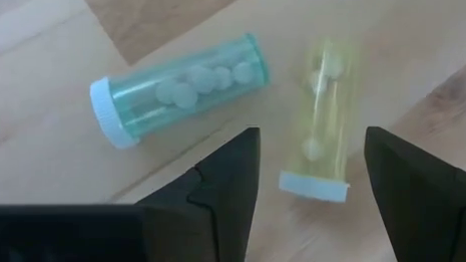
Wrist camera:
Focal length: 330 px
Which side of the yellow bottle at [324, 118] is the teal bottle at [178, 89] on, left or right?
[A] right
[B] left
[B]
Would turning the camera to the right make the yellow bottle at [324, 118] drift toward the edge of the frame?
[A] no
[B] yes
[A]
